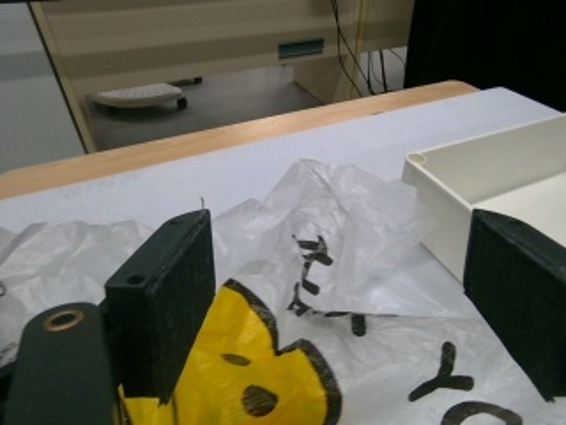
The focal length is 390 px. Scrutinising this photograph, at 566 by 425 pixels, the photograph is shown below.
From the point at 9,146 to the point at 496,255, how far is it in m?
1.564

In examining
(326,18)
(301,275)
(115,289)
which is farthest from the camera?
(326,18)

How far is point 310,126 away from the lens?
578mm

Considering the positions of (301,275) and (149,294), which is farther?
(301,275)

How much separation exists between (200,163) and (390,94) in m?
0.393

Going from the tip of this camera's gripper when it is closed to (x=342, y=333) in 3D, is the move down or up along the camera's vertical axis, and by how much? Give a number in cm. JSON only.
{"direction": "down", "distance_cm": 4.2}

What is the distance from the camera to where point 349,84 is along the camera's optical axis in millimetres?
1763

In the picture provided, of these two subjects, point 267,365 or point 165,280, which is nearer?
point 165,280

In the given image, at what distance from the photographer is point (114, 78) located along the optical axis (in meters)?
1.360

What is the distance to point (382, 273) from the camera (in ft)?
1.103

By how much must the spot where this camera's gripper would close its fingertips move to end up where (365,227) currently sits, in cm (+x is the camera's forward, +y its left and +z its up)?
(22.9, -5.9, -0.6)

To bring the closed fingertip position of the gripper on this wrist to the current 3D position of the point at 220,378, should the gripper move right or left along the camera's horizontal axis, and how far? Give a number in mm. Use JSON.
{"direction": "left", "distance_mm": 37}

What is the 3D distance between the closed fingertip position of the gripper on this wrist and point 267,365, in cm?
6.5

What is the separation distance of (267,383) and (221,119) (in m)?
1.833

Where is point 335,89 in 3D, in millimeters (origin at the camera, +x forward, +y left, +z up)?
(1867, -256, 602)

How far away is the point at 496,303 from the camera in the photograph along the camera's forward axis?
0.086m

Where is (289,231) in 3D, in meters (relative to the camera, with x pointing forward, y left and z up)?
(0.238, -0.004, -0.011)

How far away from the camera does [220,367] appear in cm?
14.2

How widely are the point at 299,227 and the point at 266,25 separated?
4.693ft

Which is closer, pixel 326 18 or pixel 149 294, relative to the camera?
pixel 149 294

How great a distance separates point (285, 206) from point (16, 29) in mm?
1244

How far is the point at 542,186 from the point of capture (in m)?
0.438

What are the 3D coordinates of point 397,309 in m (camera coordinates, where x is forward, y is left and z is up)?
(0.307, -0.093, -0.078)

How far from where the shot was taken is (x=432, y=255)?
352mm

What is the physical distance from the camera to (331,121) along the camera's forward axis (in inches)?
23.43

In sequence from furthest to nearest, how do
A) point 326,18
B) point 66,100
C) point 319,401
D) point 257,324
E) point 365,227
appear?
point 326,18
point 66,100
point 365,227
point 257,324
point 319,401

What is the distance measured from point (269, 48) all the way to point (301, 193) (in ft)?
4.514
